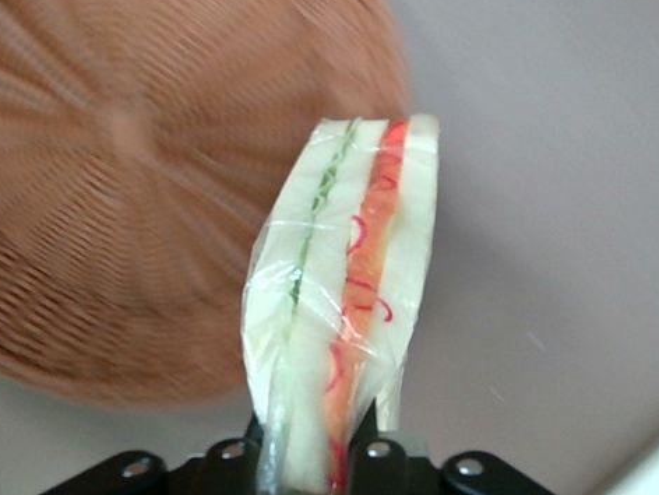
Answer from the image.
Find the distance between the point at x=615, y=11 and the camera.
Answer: 26.2 cm or so.
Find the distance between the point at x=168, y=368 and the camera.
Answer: 30.5 cm or so.
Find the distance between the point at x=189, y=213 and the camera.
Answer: 31.0 cm or so.
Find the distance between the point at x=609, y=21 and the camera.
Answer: 26.4 cm or so.
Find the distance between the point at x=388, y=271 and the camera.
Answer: 14.8 cm or so.
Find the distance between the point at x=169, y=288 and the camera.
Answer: 32.5 cm or so.
